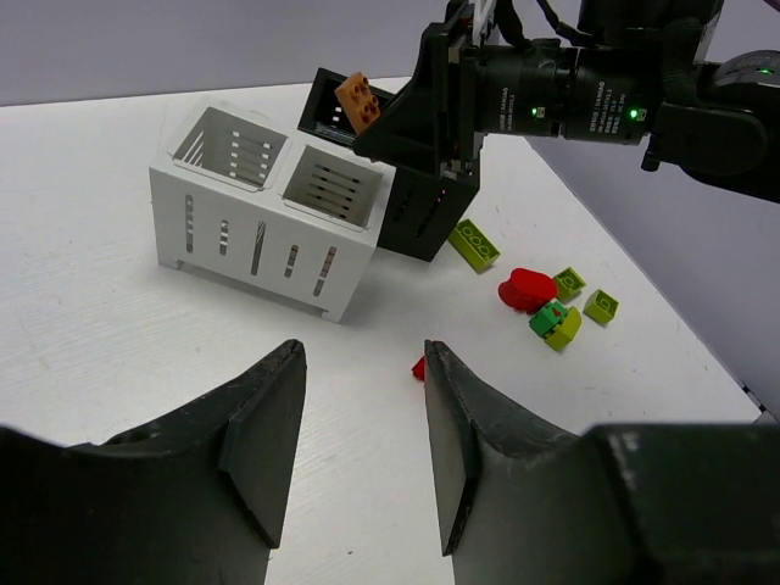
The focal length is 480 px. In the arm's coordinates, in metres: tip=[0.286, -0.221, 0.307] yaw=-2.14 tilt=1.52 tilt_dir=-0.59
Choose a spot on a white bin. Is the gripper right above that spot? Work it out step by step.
White bin: at (261, 204)
Where the gripper would land: (254, 527)
Gap right in the picture ≈ -0.044 m
Gap up in the picture ≈ 0.210 m
Picture right, in the arm's axes = (cos(yaw), sin(yaw)) = (cos(-2.14), sin(-2.14)) = (-0.539, -0.842)
Picture up, in the arm's axes = (-sin(yaw), cos(yaw)) = (0.842, -0.539)
Move = gap right × picture right + gap up × picture up = -0.044 × (-0.539, -0.842) + 0.210 × (0.842, -0.539) = (0.201, -0.076) m
New position = tip + move = (0.286, -0.221) + (0.201, -0.076) = (0.487, -0.297) m
Length of the move = √(0.201² + (-0.076)²) = 0.215 m
Lined up (within 0.02 m)? 0.215 ≥ 0.02, so no
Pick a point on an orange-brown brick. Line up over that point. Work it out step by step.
Orange-brown brick: at (358, 102)
Where the gripper would land: (254, 527)
Gap right in the picture ≈ 0.012 m
Gap up in the picture ≈ 0.267 m
Picture right, in the arm's axes = (cos(yaw), sin(yaw)) = (cos(-2.14), sin(-2.14)) = (-0.539, -0.842)
Picture up, in the arm's axes = (-sin(yaw), cos(yaw)) = (0.842, -0.539)
Move = gap right × picture right + gap up × picture up = 0.012 × (-0.539, -0.842) + 0.267 × (0.842, -0.539) = (0.218, -0.154) m
New position = tip + move = (0.286, -0.221) + (0.218, -0.154) = (0.504, -0.375) m
Length of the move = √(0.218² + (-0.154)²) = 0.267 m
Lined up already (within 0.02 m)? 0.267 ≥ 0.02, so no
